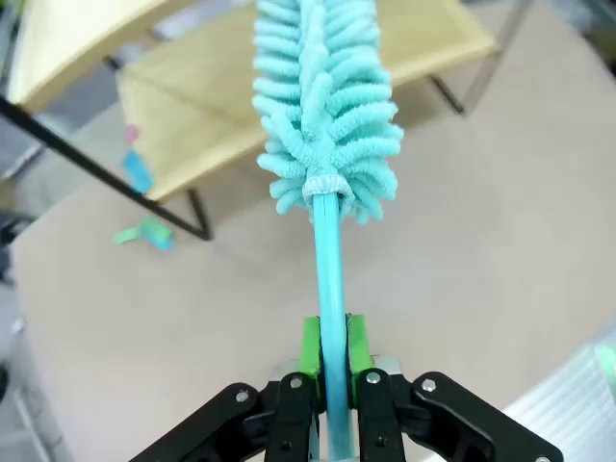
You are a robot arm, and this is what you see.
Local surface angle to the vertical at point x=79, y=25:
89 deg
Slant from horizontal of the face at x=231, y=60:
1 deg
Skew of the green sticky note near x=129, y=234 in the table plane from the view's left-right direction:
12 deg
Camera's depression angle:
76 deg
